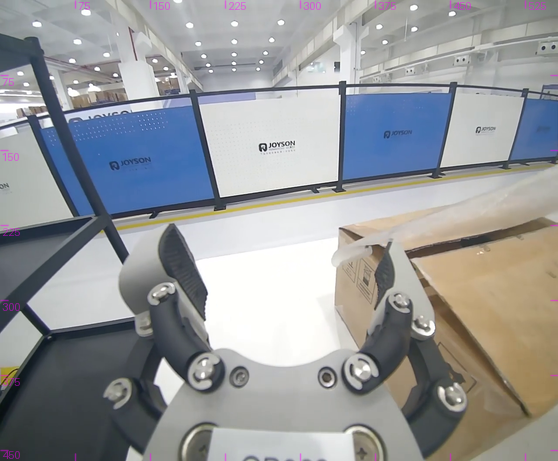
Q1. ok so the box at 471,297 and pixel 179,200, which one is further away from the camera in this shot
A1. Pixel 179,200.

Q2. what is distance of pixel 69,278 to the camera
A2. 132.6 cm.

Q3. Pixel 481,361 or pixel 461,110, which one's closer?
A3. Pixel 481,361.

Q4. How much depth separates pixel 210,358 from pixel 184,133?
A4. 198.1 cm.

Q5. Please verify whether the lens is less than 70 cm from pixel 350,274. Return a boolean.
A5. True

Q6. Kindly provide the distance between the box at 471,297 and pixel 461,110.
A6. 333.5 cm.

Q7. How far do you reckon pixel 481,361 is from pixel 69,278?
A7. 201.1 cm.

